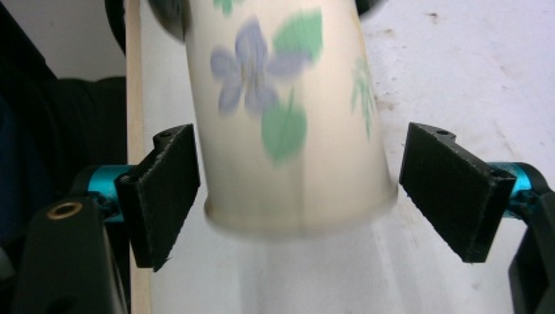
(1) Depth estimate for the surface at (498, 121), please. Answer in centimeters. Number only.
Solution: 21.9
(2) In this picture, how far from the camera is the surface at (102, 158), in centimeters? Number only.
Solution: 30.0
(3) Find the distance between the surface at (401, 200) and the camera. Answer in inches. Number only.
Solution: 7.5
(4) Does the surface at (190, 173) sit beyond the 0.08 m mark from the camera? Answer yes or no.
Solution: Yes.
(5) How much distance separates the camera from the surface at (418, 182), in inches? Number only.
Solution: 3.9
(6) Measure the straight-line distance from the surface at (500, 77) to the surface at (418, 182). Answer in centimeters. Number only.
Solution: 20.8
